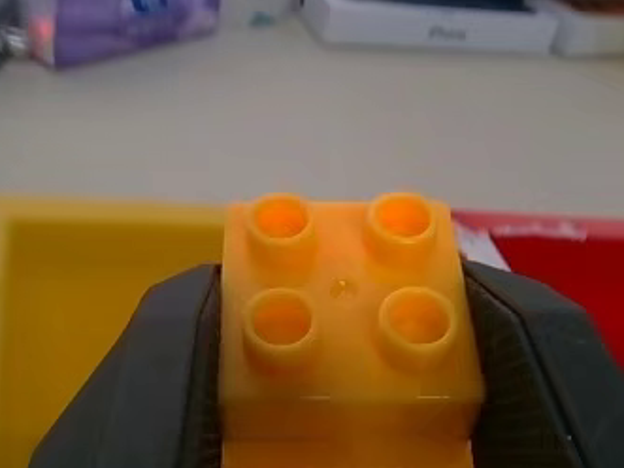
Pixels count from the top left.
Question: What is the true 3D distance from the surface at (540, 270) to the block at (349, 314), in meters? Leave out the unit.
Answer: 0.14

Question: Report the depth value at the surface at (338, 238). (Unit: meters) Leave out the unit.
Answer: 0.10

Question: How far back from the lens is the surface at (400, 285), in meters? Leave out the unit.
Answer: 0.09

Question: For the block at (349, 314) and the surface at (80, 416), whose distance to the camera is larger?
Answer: block at (349, 314)

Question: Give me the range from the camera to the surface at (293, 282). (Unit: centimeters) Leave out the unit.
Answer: 9

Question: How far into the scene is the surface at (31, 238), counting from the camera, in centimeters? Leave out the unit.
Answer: 17

